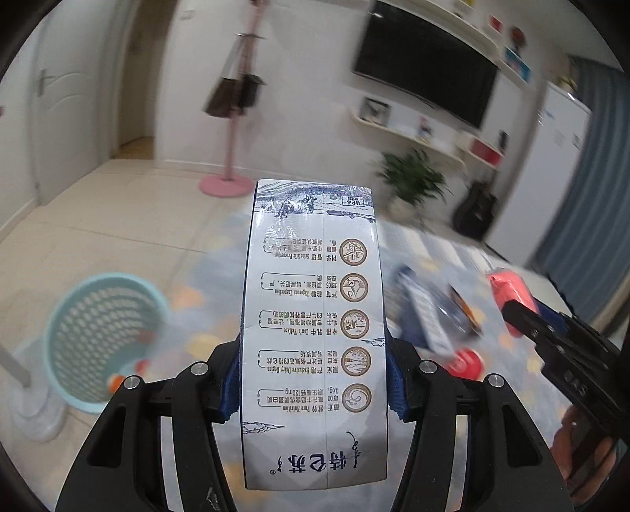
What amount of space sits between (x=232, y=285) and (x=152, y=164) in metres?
1.970

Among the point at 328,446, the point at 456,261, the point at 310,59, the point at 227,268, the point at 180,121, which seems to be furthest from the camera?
the point at 180,121

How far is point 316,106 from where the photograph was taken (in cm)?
138.0

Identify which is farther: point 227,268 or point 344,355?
point 227,268

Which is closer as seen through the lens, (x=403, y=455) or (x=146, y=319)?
(x=403, y=455)

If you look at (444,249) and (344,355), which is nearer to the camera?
(344,355)

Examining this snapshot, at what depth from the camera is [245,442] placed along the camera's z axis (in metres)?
0.062

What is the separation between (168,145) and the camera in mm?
1450

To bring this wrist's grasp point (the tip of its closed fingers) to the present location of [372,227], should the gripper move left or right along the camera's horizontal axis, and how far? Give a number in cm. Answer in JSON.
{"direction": "right", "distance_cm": 2.5}

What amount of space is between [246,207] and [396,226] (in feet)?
1.270

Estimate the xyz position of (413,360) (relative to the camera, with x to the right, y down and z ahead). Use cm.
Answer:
(3.6, 3.7, 7.9)

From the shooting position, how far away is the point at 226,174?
143.2cm

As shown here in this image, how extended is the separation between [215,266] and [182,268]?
620 millimetres

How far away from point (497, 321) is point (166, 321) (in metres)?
0.578

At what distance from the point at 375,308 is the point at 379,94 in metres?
1.721

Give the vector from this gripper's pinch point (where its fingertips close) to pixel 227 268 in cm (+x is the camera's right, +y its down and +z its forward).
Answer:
(-13.0, -2.3, 21.4)

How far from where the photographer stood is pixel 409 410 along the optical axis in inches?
2.32

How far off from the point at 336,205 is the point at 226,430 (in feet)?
0.706

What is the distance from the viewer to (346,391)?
0.252ft

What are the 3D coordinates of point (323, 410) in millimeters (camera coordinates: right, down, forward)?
(3, 51, 72)

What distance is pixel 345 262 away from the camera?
9.4cm

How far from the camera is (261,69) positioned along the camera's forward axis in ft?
3.907

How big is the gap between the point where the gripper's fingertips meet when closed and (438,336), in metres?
0.205

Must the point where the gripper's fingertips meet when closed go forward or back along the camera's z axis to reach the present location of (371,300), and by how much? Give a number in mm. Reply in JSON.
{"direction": "back", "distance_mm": 39}

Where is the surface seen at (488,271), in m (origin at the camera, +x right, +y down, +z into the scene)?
(0.499, 0.033, 0.570)

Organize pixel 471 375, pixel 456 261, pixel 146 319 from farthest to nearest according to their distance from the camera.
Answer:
1. pixel 456 261
2. pixel 146 319
3. pixel 471 375

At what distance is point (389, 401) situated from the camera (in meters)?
0.078
